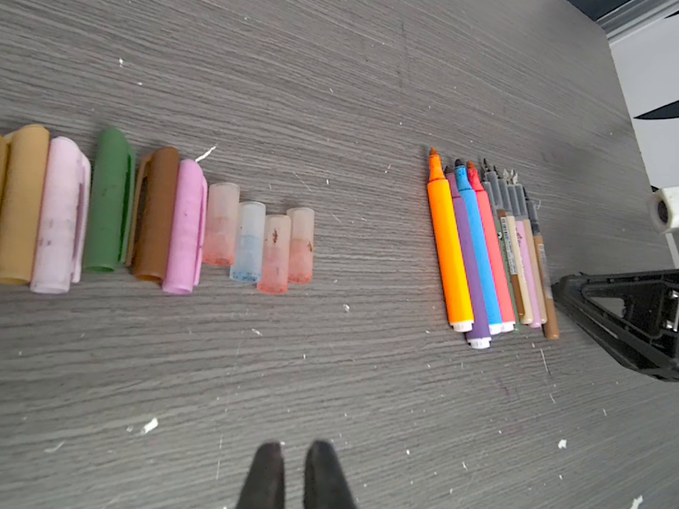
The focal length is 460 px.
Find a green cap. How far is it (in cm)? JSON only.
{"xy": [116, 160], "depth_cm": 20.1}
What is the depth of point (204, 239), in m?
0.217
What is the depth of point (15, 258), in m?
0.169
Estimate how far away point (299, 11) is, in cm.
31.5
